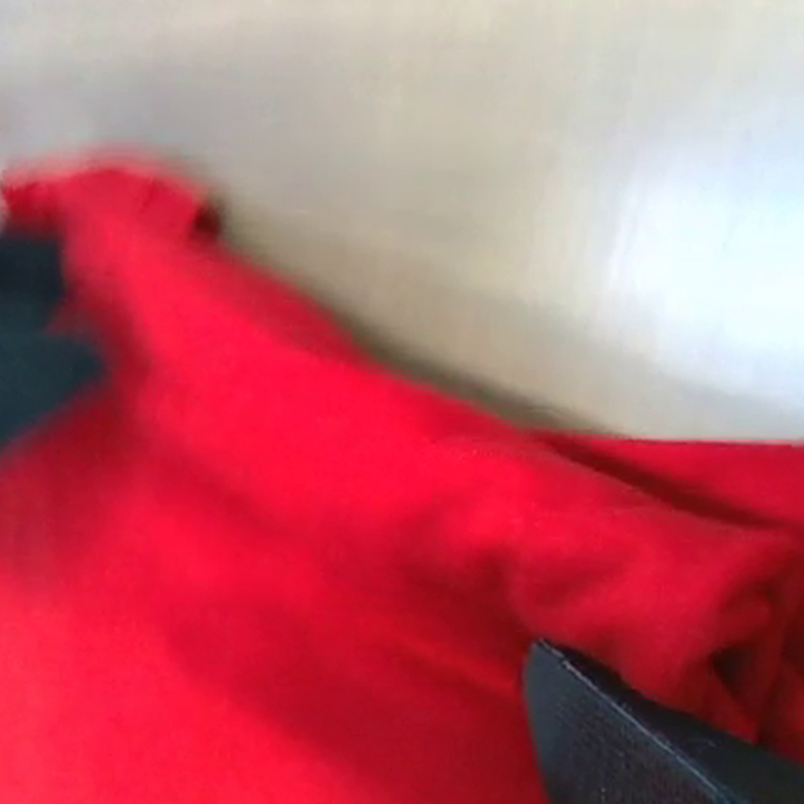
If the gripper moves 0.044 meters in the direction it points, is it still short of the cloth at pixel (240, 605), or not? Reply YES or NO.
NO

